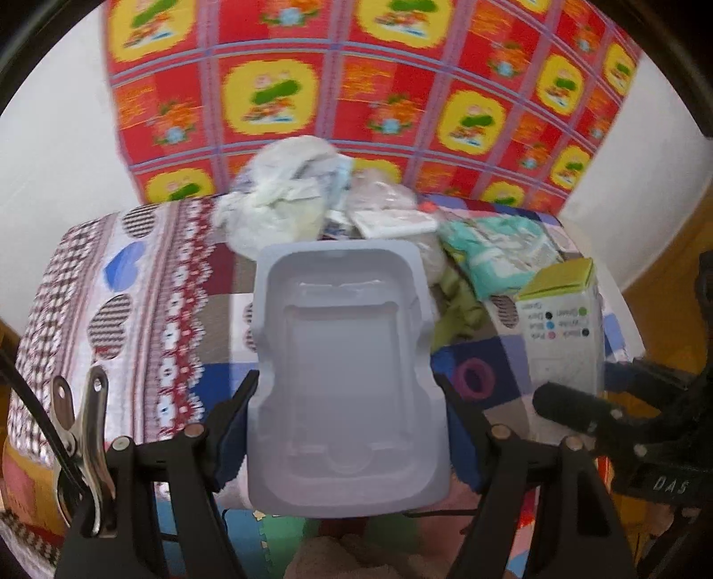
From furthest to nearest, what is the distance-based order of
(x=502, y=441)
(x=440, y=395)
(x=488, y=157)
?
(x=488, y=157) > (x=440, y=395) > (x=502, y=441)

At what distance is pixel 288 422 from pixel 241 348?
166 millimetres

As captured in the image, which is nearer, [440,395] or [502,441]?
[502,441]

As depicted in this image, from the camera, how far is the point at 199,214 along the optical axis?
0.332m

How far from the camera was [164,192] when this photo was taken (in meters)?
0.331

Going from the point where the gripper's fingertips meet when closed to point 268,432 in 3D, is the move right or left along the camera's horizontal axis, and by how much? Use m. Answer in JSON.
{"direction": "left", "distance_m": 0.028}

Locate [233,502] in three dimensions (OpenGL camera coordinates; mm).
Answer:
(-93, -165, -169)

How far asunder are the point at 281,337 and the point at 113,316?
276 millimetres

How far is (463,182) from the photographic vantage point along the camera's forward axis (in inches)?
16.56

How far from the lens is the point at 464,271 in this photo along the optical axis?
34.0 centimetres

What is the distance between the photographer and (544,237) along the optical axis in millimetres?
342

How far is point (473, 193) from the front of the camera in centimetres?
44.4

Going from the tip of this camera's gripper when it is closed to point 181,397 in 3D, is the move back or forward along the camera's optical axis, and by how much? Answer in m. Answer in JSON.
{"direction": "forward", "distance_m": 0.081}

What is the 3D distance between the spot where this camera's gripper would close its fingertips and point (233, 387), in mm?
145

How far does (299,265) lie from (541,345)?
0.400ft

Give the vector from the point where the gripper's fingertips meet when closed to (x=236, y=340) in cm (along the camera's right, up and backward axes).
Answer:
(-10.5, -0.1, -12.1)

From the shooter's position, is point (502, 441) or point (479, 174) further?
point (479, 174)

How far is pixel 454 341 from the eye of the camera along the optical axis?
282 millimetres

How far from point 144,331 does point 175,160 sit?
0.239m

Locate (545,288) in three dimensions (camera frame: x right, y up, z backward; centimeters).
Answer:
(9.1, 0.7, -9.9)

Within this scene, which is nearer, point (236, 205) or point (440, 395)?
point (440, 395)

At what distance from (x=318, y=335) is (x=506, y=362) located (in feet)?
0.843

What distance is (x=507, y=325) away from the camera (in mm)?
303

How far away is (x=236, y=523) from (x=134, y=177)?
3.336 ft

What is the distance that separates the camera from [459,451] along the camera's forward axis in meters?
0.076

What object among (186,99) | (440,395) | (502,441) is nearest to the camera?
(502,441)

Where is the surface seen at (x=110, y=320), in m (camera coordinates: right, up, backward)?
(-0.278, -0.019, -0.235)
